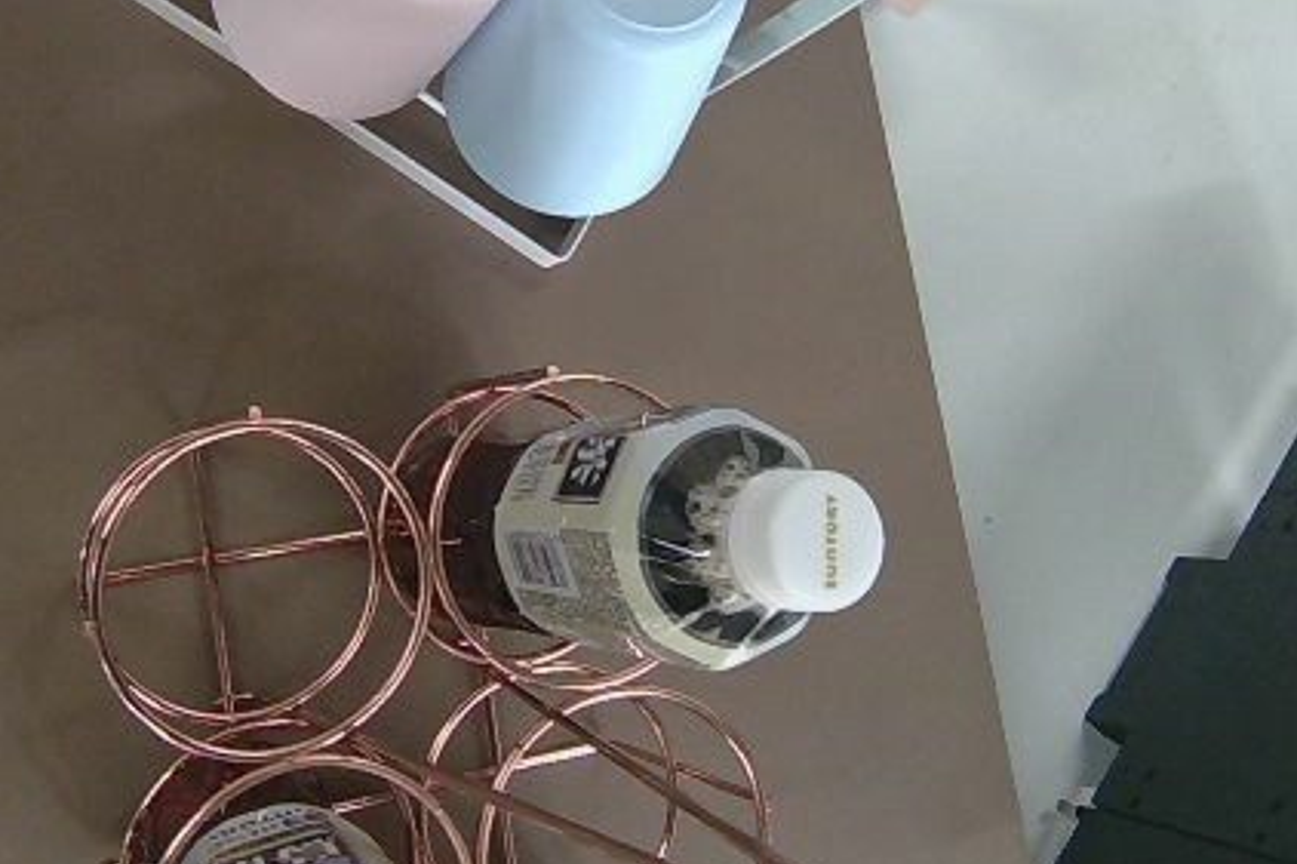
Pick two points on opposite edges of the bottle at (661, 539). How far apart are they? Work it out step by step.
Actual size ≈ 5.6 cm
Endpoints: (639, 646), (688, 411)
Apparent size = √((688 − 639)² + (646 − 411)²) = 240 px
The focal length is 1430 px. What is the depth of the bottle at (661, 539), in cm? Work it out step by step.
Depth = focal length × actual size / apparent size = 1430 × 5.6 / 240 = 33.4 cm
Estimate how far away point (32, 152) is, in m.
0.462
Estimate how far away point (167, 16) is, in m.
0.478
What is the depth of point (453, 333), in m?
0.504
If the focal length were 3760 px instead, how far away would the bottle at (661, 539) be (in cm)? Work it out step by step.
Depth = focal length × actual size / apparent size = 3760 × 5.6 / 240 = 87.7 cm
